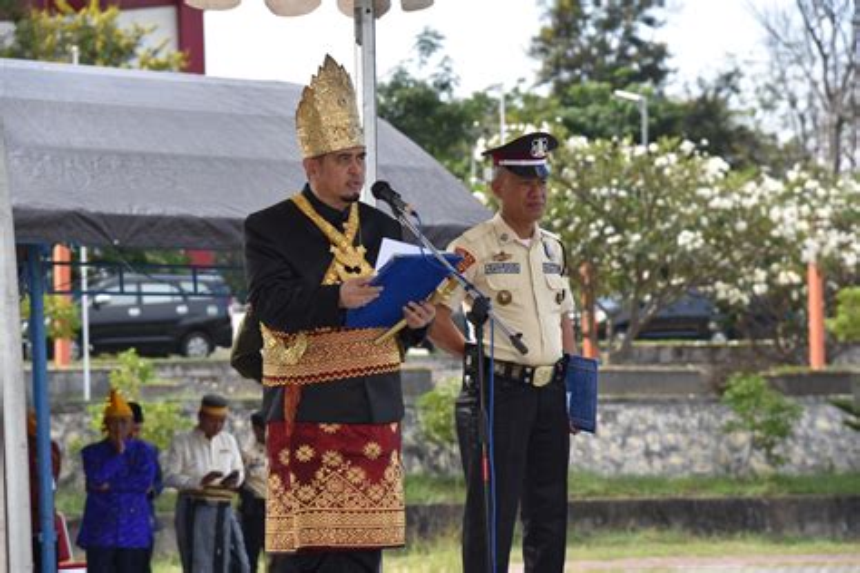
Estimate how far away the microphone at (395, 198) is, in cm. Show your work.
Edge pixels: (378, 180), (413, 215)
Actual span across the line of sight ~ 16.3 cm
Span in pixels = sqrt((413 - 378)**2 + (215 - 180)**2) = 49 px
Focal length ~ 2130 px
Depth = focal length * actual span / span in pixels = 2130 * 16.3 / 49 = 708.6 cm
